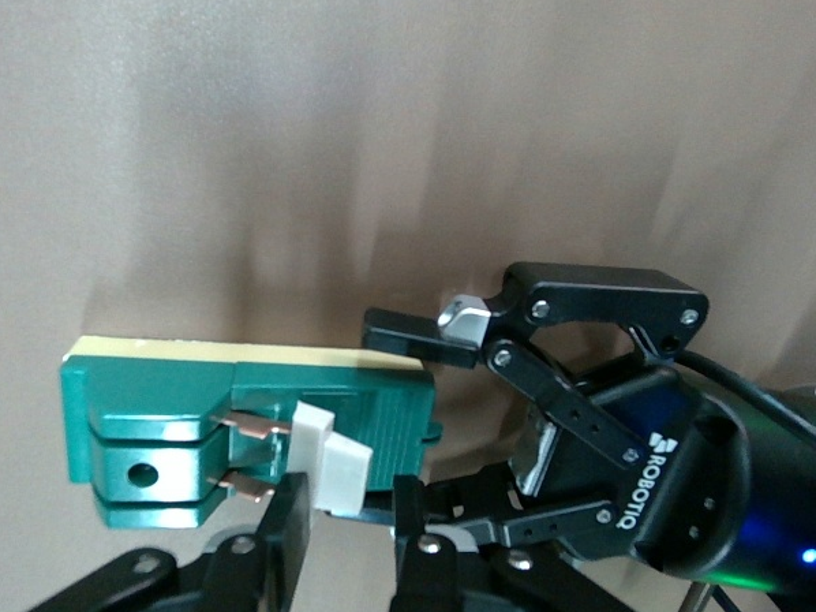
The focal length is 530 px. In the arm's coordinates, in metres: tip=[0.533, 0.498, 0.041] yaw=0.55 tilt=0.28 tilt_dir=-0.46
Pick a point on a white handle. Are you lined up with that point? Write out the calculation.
White handle: pixel (332, 461)
Going straight down, the gripper lands at: (348, 511)
Error right in the image: about -0.004 m
Error up in the image: about 0.021 m
Image right, in the arm's axes = (cos(yaw), sin(yaw)) = (cos(0.55), sin(0.55)) = (0.853, 0.523)
Image up, in the arm's axes = (-sin(yaw), cos(yaw)) = (-0.523, 0.853)
Move = error right * image right + error up * image up = -0.004 * (0.853, 0.523) + 0.021 * (-0.523, 0.853) = (-0.014, 0.016) m
Goal = tip + move = (0.533, 0.498) + (-0.014, 0.016) = (0.519, 0.514) m
Length of the move = sqrt((-0.014)^2 + 0.016^2) = 0.021 m
Lined up (within 0.02 m)? 0.021 >= 0.02, so no
